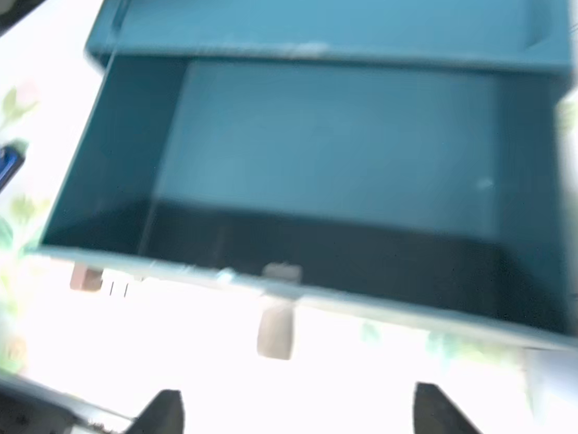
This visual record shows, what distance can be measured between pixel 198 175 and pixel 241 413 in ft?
0.69

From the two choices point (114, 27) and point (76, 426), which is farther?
point (76, 426)

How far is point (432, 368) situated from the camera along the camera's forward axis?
11.66 inches

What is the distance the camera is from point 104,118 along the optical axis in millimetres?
162

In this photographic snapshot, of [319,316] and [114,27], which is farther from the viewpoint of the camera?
[319,316]

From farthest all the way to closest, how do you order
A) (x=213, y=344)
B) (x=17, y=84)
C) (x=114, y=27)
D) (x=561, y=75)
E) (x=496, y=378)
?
(x=17, y=84) > (x=213, y=344) > (x=496, y=378) > (x=114, y=27) > (x=561, y=75)

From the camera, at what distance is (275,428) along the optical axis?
306 millimetres

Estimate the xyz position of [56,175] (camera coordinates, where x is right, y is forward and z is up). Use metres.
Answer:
(-0.278, 0.416, 0.048)

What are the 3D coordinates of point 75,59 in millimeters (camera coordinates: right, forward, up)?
(-289, 462, 199)

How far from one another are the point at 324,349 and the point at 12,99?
0.50 metres

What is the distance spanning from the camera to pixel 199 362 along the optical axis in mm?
330

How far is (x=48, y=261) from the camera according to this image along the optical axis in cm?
38.7

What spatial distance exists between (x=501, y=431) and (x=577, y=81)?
261mm

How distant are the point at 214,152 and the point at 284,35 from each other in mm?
95

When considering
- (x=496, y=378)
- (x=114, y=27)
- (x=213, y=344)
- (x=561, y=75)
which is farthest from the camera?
(x=213, y=344)

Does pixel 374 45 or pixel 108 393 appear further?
pixel 108 393

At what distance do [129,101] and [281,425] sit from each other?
26.5 centimetres

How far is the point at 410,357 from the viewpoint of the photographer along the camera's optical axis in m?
0.30

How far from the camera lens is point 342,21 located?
0.437ft

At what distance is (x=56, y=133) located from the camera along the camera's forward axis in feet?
1.42

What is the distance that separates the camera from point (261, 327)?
32.0 cm

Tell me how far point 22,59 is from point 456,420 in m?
0.63

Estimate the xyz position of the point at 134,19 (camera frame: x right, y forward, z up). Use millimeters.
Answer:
(-68, 150, 81)
